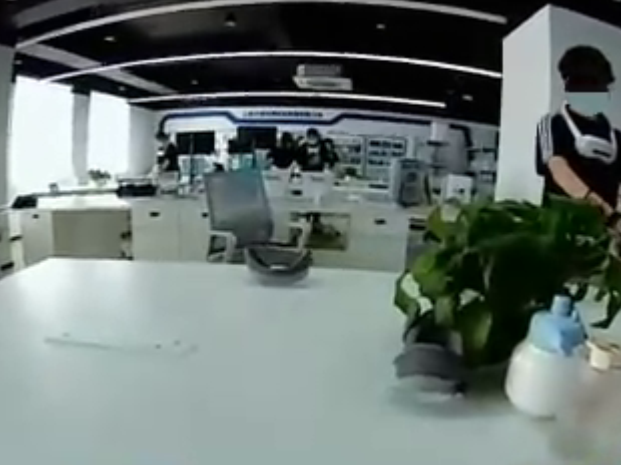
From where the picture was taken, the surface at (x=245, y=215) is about 251.2 cm away.
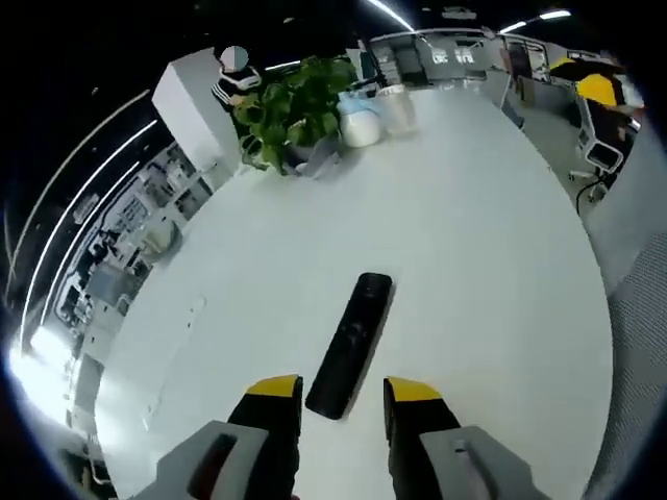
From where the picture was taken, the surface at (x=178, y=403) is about 22.1 cm away.
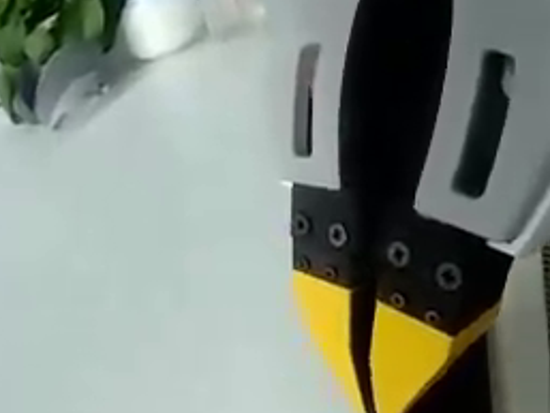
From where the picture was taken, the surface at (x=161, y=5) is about 56.3 cm away.
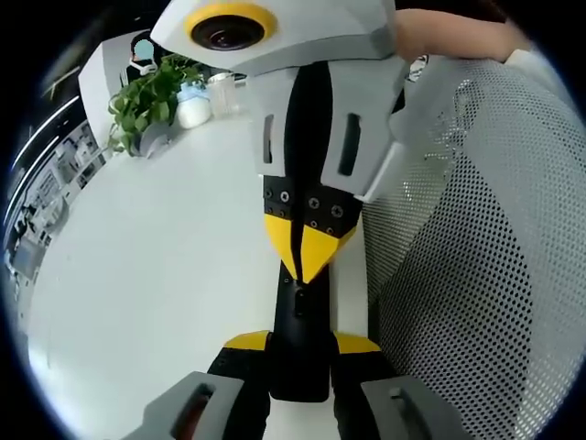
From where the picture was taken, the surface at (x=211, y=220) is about 20.9 cm away.
